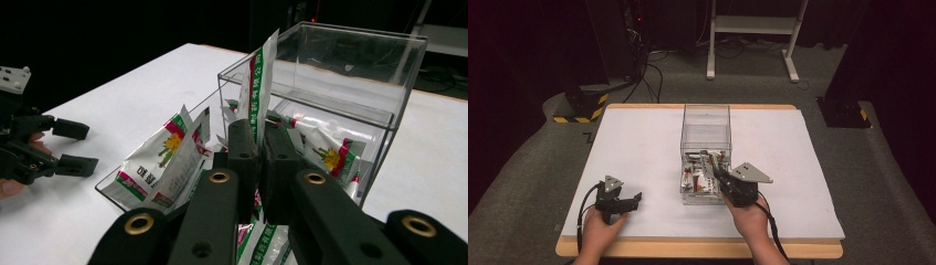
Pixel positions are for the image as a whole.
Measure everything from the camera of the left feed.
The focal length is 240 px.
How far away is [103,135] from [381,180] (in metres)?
0.368

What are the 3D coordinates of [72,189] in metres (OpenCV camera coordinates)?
(-0.188, 0.067, 0.278)

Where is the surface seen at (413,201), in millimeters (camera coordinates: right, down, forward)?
(179, 69, 236)

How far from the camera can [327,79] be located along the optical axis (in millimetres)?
363

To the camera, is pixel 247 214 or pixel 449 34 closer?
pixel 247 214

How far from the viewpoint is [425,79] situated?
1.606 m

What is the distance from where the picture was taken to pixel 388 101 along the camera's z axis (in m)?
0.326

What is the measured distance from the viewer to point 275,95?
201mm

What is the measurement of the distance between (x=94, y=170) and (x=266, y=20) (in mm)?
1296

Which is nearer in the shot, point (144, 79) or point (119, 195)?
point (119, 195)

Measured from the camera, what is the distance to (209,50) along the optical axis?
22.42 inches

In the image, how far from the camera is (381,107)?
1.108ft

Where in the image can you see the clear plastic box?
(354,61)

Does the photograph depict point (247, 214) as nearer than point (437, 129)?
Yes

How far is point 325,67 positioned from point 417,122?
0.144 m

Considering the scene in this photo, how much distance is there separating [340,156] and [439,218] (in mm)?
125

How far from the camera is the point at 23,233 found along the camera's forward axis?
239 mm

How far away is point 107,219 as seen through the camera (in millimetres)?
246

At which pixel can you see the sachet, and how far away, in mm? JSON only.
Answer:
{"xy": [260, 83], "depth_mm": 103}
